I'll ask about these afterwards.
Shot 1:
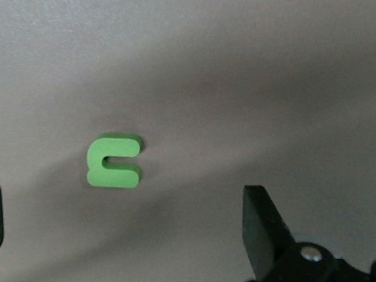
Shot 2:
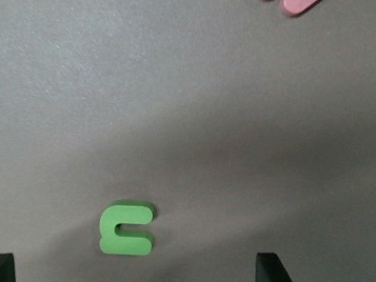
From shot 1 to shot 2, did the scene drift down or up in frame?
down
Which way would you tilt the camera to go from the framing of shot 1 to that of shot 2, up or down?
up
